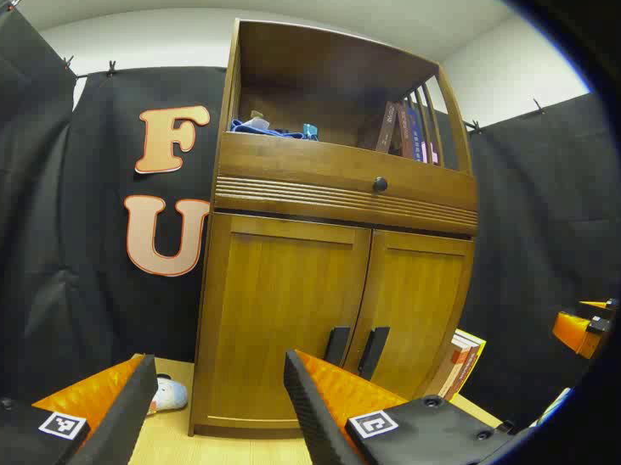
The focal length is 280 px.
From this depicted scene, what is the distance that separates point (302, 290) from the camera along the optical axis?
0.460 meters

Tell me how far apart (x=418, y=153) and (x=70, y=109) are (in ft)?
4.444

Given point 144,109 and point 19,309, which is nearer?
point 19,309

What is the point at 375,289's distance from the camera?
0.490 m

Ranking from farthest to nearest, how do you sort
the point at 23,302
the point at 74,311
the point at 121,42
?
1. the point at 121,42
2. the point at 74,311
3. the point at 23,302

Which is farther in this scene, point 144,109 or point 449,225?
point 144,109

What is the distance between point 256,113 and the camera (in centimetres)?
74.0

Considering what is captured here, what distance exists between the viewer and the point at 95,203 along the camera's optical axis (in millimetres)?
796

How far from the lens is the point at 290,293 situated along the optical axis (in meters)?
0.454

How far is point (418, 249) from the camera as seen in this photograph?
0.514m

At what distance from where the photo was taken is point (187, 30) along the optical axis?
931 mm

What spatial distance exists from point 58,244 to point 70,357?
21.13 inches

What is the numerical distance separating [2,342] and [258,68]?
4.378 ft

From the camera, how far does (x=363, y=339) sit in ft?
1.600

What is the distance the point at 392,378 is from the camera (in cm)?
51.5

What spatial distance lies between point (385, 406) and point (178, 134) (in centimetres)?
106.8

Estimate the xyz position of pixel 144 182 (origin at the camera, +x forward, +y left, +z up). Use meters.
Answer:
(0.837, 0.590, 0.217)

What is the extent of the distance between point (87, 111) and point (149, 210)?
63.4cm

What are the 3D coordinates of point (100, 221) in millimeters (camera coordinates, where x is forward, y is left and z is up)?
(808, 787, 53)

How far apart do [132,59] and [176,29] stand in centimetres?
32.3

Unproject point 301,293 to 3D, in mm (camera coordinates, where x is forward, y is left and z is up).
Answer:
(459, 12, -118)

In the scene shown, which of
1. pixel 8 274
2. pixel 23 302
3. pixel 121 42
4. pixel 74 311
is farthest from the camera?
pixel 121 42
